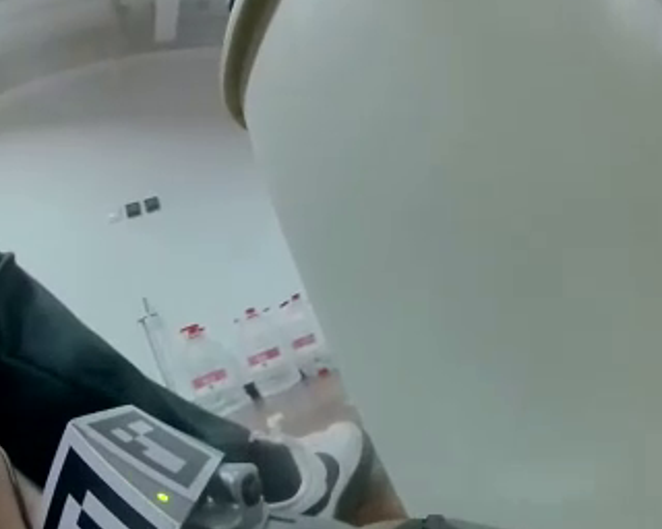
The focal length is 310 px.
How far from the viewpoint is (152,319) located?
2.10m

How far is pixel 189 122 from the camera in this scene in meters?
2.65

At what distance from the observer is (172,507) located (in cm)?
10.0

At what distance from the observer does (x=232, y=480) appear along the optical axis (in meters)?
0.14

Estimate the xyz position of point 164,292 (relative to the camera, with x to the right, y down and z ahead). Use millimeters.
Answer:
(-1145, 142, 2181)

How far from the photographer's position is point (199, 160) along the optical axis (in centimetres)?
256.8

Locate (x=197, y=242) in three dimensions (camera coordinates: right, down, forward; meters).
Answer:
(-0.952, -0.178, 2.352)

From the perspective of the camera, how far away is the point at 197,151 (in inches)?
101.90

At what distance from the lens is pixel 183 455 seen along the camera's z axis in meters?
0.14

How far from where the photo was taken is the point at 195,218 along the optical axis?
2414 mm

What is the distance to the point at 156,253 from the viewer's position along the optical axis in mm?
2262
